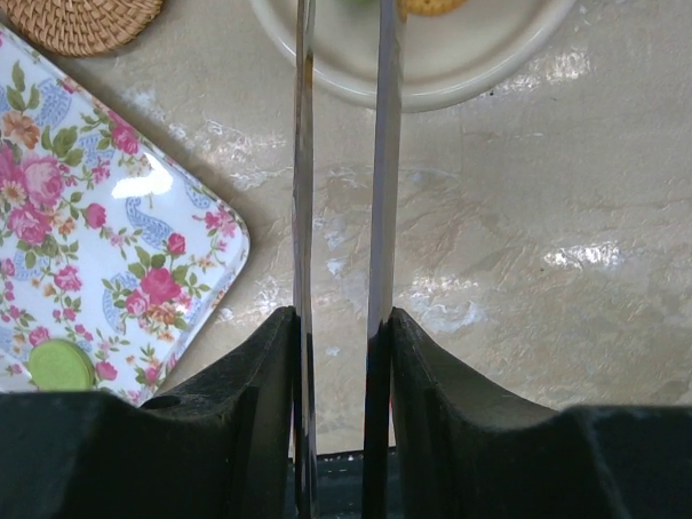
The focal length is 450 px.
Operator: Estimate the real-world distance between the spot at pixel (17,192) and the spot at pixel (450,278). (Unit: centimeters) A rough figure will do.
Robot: 27
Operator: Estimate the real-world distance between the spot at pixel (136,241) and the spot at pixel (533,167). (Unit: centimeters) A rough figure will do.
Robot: 23
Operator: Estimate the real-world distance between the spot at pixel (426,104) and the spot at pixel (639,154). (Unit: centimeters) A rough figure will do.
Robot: 11
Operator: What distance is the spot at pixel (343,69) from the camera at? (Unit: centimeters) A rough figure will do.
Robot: 23
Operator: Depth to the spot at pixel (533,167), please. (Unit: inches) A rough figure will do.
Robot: 9
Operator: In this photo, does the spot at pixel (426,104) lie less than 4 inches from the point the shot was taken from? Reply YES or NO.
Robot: NO
